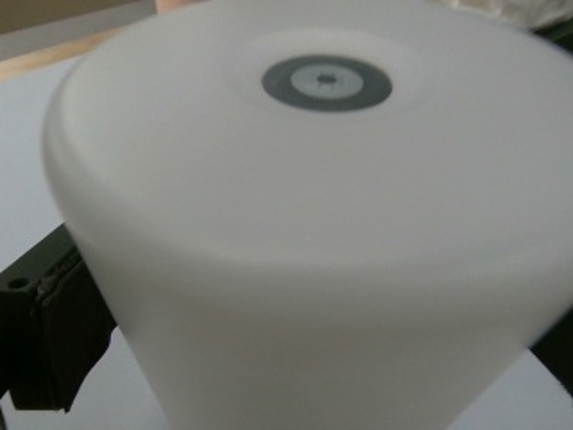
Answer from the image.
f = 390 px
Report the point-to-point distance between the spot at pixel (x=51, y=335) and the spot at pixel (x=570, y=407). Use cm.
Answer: Around 17.1 centimetres.
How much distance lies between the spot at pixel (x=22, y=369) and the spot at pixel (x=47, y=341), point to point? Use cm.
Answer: Around 0.7 centimetres.
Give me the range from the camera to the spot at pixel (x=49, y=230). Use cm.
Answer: Around 19.2 centimetres.
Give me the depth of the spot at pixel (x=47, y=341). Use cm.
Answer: Around 6.3 centimetres.
